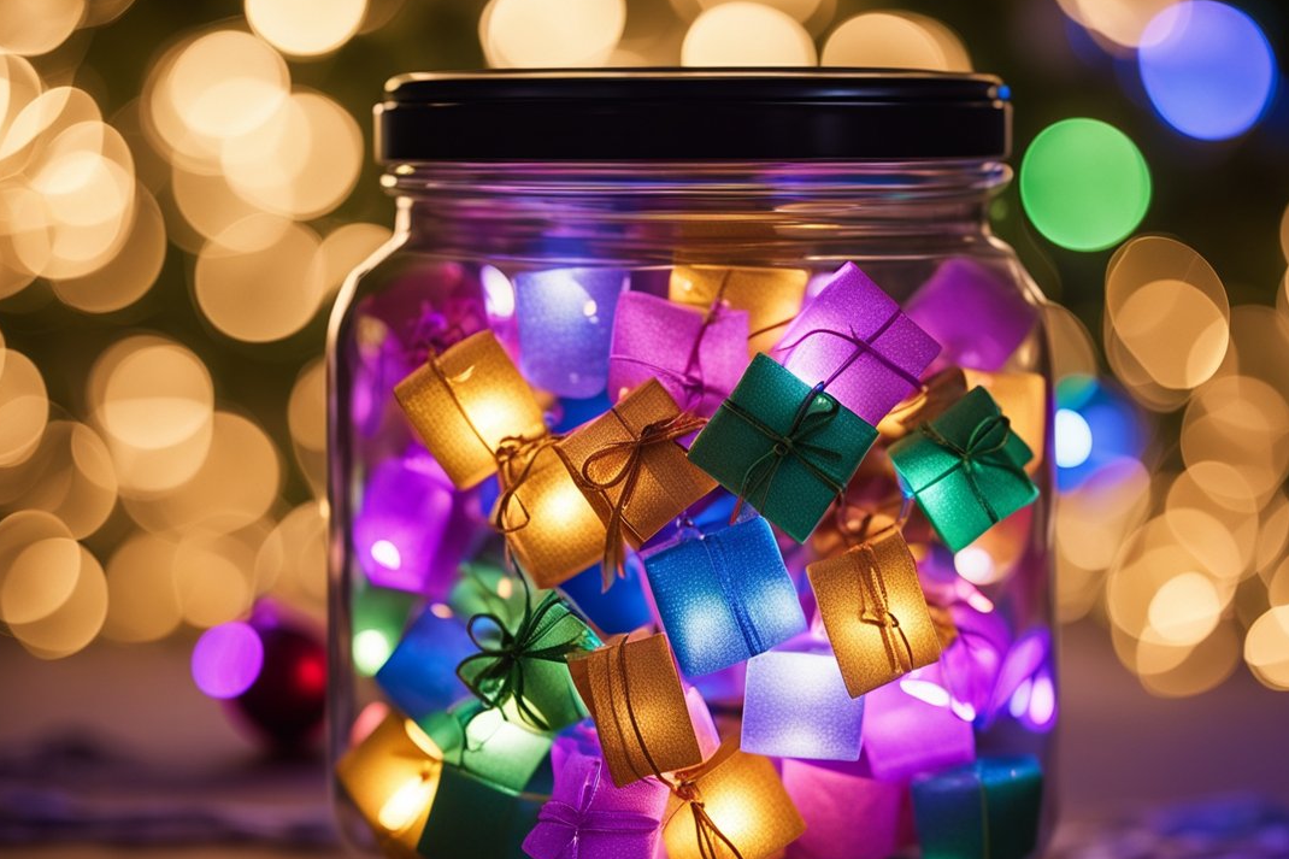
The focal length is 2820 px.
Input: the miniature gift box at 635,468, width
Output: 2.4 centimeters
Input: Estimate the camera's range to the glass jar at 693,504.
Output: 44.1 centimeters
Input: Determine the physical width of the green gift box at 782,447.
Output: 2.2 centimeters
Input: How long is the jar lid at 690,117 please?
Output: 9.9 centimeters
